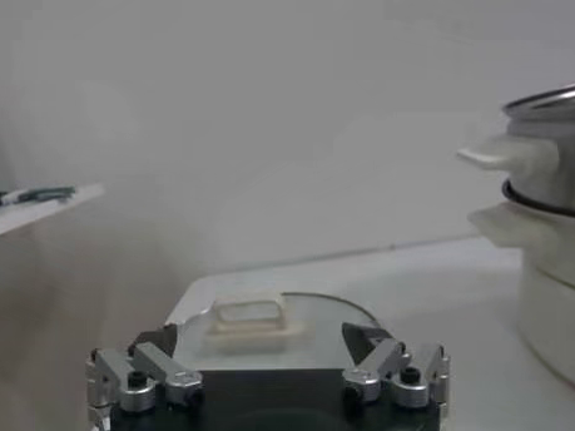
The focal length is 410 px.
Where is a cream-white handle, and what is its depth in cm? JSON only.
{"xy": [520, 155], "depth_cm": 28.2}
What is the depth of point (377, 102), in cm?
63.5
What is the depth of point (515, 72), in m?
0.59
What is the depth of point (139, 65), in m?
0.68
